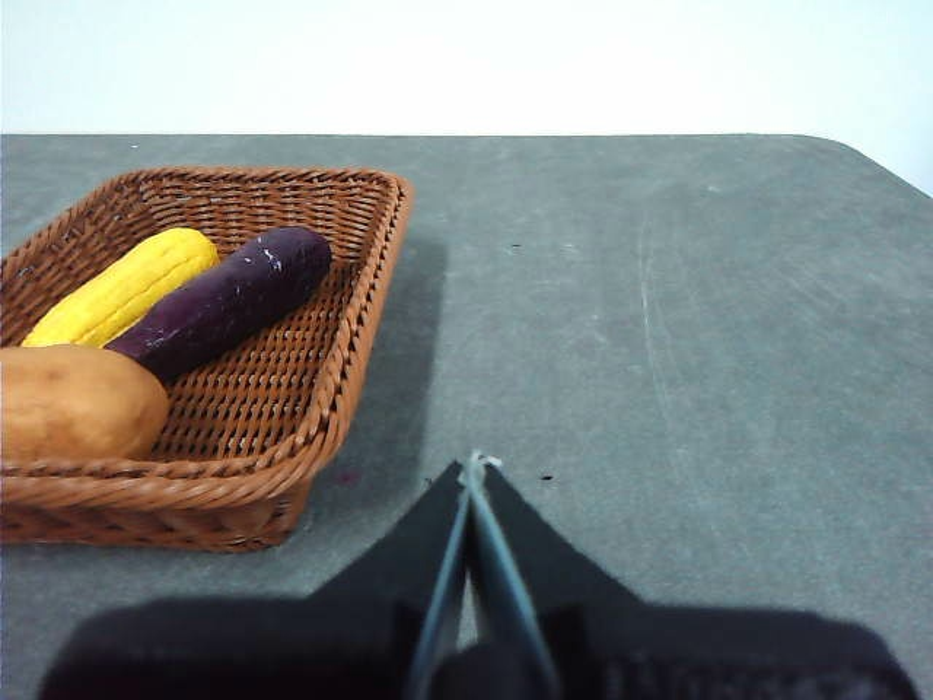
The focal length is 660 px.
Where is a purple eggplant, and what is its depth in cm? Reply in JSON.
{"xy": [267, 277], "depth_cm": 34.4}
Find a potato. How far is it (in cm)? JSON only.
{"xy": [79, 401], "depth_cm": 23.1}
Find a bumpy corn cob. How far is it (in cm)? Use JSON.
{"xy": [114, 299], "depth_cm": 31.8}
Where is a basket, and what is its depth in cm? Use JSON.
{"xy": [260, 416], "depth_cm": 31.1}
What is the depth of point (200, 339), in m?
0.32
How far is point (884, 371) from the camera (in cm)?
36.1
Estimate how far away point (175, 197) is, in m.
0.43
